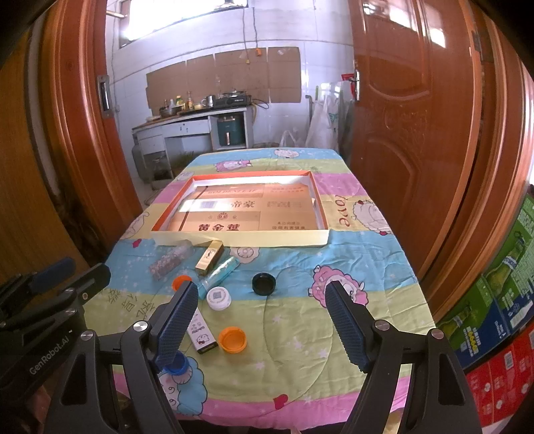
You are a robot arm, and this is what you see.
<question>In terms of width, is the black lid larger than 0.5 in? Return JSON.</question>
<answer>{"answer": true}</answer>
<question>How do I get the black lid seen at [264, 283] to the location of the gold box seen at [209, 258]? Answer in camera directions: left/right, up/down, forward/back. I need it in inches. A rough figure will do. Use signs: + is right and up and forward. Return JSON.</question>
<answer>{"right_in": -3, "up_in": 1, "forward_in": 1}</answer>
